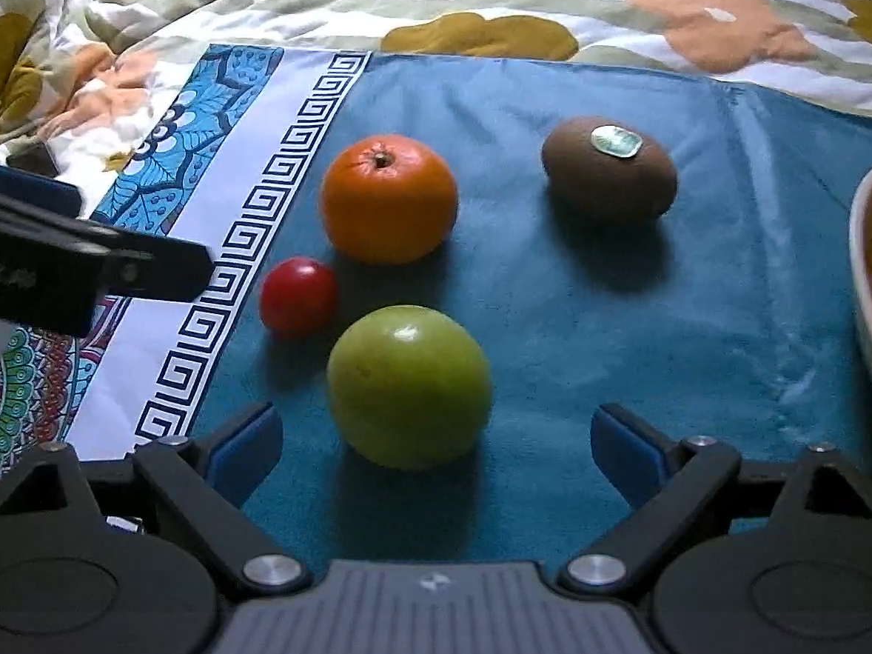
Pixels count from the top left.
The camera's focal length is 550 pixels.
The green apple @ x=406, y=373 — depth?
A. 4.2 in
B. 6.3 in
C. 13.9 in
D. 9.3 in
B
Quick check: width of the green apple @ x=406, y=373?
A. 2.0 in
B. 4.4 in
A
